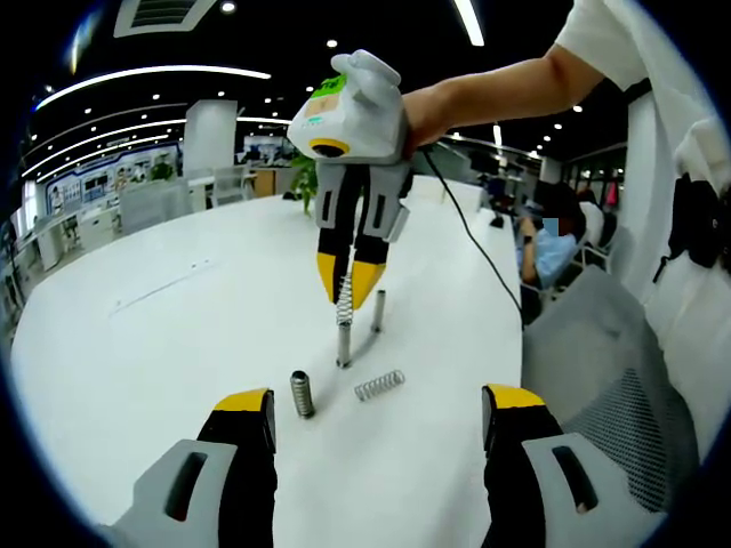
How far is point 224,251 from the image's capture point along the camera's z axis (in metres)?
0.502

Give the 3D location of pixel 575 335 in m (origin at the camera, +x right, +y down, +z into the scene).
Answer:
(0.273, 0.077, 0.238)

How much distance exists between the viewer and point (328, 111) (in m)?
0.121

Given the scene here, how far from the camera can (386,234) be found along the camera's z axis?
0.191 m

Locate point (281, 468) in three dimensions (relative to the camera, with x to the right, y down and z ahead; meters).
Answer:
(-0.077, 0.159, 0.144)

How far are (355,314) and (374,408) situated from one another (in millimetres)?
160

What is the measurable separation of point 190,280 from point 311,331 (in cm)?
29.3

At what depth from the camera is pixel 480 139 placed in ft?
16.840

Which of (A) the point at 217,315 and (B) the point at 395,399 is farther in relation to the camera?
(A) the point at 217,315

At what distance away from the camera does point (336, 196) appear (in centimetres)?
20.2

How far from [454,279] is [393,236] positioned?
345 millimetres

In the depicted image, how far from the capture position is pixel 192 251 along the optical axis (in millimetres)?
487

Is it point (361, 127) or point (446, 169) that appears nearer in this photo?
point (361, 127)

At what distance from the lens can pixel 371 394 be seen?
231 millimetres

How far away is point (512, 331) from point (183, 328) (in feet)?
1.674

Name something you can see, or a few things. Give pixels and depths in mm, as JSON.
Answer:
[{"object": "loose spring", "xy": [379, 385], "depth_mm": 242}, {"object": "person", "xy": [548, 244], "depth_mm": 916}]

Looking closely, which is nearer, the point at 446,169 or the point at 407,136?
the point at 407,136

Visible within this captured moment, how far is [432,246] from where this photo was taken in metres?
0.678
